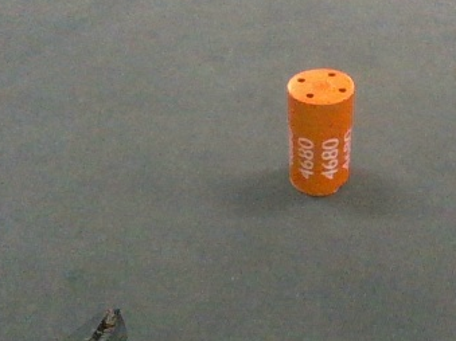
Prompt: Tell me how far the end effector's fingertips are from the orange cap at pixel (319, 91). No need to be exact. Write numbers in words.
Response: twenty-seven centimetres

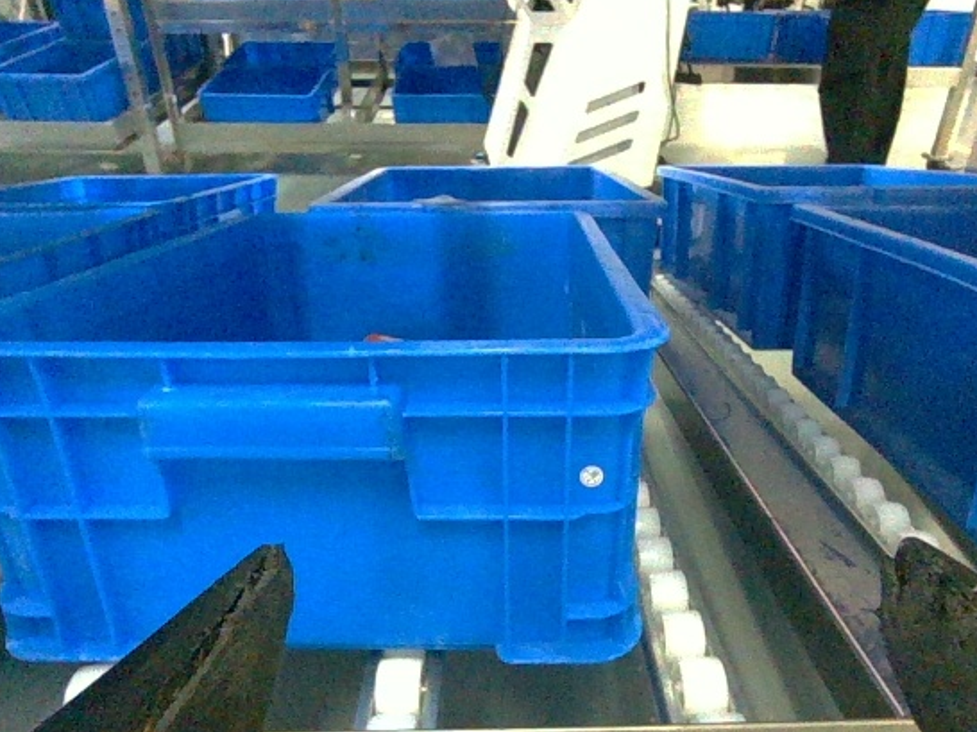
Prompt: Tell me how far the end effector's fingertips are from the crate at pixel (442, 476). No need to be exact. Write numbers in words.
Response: twenty-one centimetres

